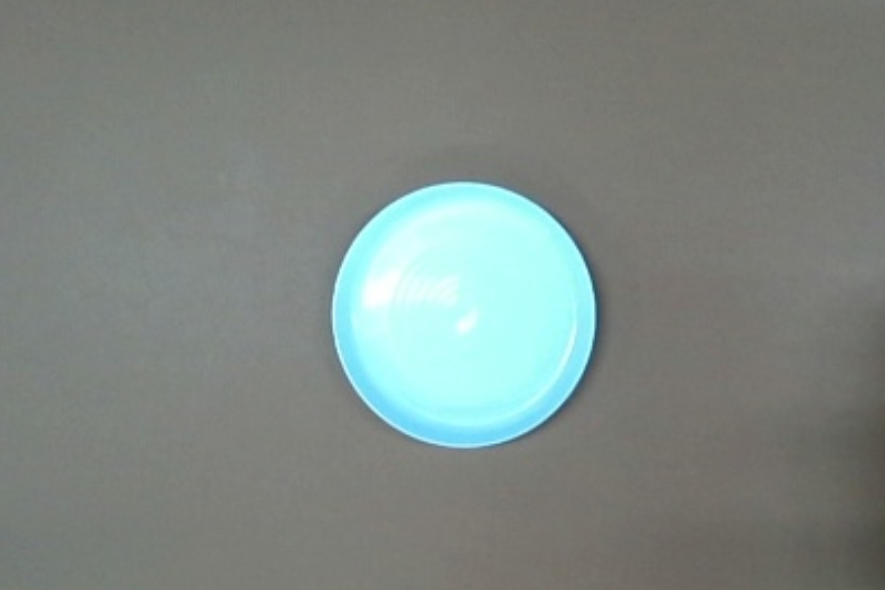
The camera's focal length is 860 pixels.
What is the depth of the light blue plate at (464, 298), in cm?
60.6
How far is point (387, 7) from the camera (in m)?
0.60
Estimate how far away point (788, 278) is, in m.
0.62
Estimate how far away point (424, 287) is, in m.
0.61
